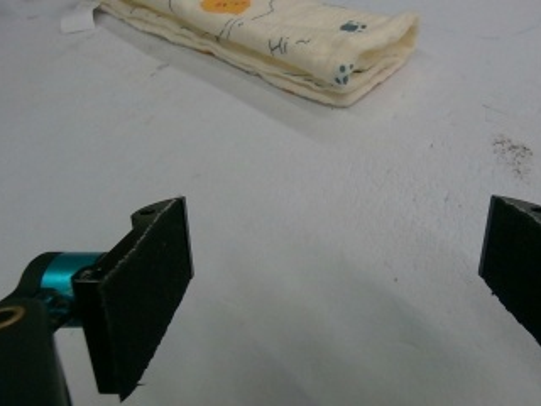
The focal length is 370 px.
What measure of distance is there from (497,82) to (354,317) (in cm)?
16.2

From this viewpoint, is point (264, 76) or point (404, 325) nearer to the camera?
point (404, 325)

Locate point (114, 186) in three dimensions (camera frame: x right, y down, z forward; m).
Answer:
(-0.079, -0.008, 0.191)

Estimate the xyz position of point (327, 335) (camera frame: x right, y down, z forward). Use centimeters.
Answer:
(2.0, 4.6, 12.7)

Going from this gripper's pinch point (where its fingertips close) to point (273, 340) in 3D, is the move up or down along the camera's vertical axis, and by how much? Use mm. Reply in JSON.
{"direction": "down", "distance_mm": 40}

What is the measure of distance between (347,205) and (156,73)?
0.170 metres

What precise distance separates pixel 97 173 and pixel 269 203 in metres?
0.097

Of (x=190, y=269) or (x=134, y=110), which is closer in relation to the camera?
(x=190, y=269)

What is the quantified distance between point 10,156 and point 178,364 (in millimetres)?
171

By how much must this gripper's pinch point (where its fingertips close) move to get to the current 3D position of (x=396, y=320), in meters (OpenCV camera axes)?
(0.027, 0.033, 0.014)

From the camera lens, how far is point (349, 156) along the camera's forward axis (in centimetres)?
17.9

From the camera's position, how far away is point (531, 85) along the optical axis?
192 millimetres

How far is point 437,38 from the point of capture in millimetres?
233

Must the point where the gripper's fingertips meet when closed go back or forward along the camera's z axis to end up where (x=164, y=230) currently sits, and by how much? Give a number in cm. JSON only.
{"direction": "back", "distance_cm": 2.1}

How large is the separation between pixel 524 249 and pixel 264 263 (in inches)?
3.68

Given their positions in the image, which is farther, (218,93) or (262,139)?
(218,93)

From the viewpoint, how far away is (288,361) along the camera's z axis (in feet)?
0.406

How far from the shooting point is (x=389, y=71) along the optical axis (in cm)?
21.2

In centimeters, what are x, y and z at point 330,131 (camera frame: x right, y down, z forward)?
(3.2, -3.8, 19.2)

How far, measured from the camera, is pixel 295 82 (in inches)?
8.30

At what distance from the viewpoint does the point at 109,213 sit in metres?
0.180

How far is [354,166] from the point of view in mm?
174

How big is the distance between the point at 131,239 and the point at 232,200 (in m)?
0.094

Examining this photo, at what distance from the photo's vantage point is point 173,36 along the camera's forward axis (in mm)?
272

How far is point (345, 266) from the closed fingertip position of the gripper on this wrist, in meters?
0.037

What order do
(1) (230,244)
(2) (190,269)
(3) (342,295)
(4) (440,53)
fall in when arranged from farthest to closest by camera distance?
(4) (440,53), (1) (230,244), (3) (342,295), (2) (190,269)

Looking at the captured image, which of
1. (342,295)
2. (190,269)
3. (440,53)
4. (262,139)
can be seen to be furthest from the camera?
(440,53)
